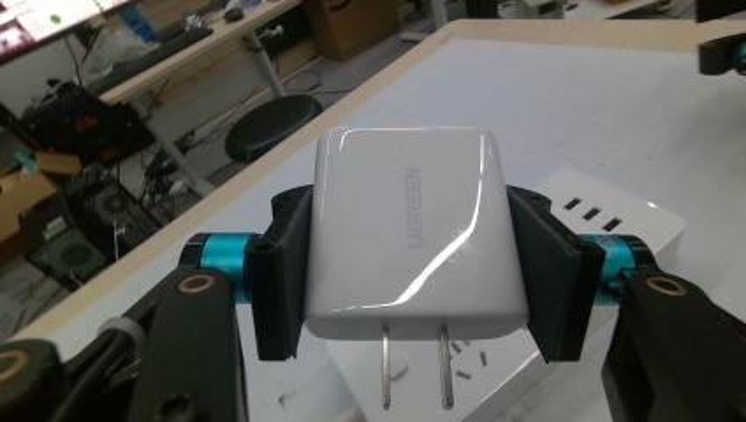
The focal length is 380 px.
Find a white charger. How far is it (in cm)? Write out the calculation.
Location: (412, 278)
Endpoints: (308, 267), (518, 267)
Apparent span = 518 - 308 = 210 px
Physical span ≈ 4.7 cm
Depth = focal length × physical span / apparent span = 380 × 4.7 / 210 = 8.5 cm
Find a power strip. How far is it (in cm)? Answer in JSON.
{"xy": [498, 366], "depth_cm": 19.6}
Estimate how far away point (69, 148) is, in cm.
224.6
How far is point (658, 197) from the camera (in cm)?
27.4
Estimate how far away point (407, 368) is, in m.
0.209
